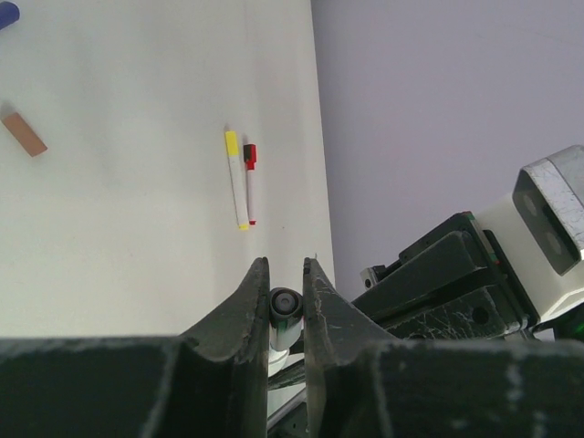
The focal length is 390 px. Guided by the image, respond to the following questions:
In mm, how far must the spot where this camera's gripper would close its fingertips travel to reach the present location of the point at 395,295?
74

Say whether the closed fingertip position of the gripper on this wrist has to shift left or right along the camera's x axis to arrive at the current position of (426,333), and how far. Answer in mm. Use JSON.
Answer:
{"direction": "right", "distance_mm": 66}

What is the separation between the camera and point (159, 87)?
1.301 ft

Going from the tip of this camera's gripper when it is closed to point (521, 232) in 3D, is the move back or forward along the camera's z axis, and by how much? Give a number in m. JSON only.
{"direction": "forward", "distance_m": 0.032}

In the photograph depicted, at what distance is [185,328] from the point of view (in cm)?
40.0

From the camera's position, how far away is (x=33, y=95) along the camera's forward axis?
0.289 m

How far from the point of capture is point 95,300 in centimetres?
31.8

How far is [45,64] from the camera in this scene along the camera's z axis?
0.980 feet

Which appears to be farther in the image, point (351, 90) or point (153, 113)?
point (351, 90)

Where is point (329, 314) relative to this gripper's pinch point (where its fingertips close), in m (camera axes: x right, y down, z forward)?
(0.010, 0.004, -0.058)

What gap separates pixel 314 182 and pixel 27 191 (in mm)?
465

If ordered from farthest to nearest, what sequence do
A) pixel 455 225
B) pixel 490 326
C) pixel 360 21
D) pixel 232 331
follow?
pixel 360 21
pixel 455 225
pixel 490 326
pixel 232 331

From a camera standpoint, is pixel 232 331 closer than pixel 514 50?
Yes

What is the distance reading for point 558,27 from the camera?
0.594 meters

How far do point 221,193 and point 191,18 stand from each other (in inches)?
7.99

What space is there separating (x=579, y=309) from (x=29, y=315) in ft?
1.214

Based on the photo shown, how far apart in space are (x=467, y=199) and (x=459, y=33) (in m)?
0.282

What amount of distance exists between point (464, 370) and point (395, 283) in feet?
0.560

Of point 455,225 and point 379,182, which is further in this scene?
point 379,182

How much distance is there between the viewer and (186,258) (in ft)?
1.344

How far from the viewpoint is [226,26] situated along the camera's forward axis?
1.648 ft

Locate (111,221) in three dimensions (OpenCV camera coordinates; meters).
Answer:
(-0.156, 0.002, 0.338)

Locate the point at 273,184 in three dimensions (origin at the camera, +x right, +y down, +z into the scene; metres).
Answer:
(-0.027, -0.049, 0.568)

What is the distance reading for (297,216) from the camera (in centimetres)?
62.1

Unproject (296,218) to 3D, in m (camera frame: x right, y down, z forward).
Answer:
(0.006, -0.001, 0.616)

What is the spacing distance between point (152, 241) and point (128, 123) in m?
0.112

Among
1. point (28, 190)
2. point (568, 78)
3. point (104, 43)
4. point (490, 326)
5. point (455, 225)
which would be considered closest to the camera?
point (490, 326)
